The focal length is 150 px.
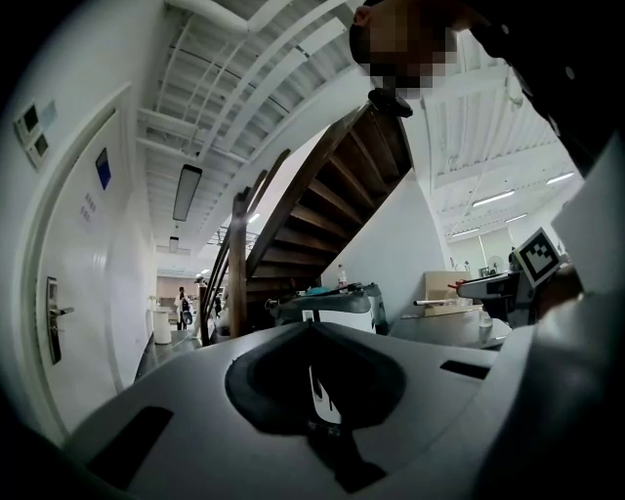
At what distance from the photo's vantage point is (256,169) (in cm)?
135.7

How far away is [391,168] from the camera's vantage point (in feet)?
4.910

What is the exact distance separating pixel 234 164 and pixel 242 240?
3.052 ft

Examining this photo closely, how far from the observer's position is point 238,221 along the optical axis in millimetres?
1596

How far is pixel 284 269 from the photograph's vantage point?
1891 millimetres

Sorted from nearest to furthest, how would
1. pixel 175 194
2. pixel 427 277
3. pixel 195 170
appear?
pixel 195 170
pixel 427 277
pixel 175 194

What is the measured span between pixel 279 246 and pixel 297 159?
0.918 m

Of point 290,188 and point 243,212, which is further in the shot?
point 243,212

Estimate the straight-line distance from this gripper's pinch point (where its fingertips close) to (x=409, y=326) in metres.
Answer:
0.885

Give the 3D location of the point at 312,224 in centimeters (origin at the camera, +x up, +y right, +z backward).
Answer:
(26.7, 4.0, -145.2)

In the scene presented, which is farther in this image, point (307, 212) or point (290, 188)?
point (307, 212)

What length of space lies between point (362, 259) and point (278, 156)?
1.622m

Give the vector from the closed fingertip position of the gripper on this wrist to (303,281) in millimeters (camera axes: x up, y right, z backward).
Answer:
(-441, -84, -2210)

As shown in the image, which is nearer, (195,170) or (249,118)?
(249,118)

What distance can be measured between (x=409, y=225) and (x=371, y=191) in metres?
0.648

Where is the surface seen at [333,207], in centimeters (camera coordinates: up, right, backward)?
(44.7, 26.2, -146.7)

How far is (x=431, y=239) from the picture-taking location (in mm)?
1482

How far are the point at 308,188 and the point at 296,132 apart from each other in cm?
49.9

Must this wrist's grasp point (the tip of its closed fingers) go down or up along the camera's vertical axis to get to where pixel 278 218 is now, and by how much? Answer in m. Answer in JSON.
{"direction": "up", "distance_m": 0.332}

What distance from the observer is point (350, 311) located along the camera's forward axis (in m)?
0.776

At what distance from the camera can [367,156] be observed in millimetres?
1211

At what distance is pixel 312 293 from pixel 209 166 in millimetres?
1830

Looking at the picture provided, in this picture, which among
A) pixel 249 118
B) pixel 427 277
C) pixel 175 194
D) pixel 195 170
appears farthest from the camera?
pixel 175 194

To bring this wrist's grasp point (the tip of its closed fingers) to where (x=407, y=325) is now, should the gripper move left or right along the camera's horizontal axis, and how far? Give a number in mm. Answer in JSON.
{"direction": "right", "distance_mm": 568}

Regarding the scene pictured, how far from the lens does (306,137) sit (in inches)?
42.23

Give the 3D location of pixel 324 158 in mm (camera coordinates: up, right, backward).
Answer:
(685, 124, -985)

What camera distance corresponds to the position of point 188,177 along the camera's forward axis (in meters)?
1.126
